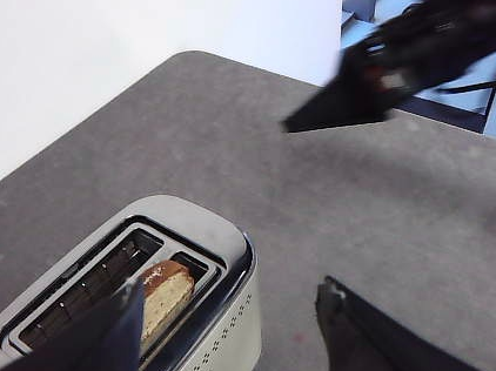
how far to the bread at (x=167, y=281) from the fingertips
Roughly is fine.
29 cm.

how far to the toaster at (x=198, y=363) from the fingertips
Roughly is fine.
32 cm.

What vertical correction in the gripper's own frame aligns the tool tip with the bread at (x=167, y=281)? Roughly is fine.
Down: 14 cm.

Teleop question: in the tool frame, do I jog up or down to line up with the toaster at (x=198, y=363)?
Down.

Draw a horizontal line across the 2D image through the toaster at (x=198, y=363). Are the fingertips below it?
No.

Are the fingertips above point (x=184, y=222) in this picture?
No.

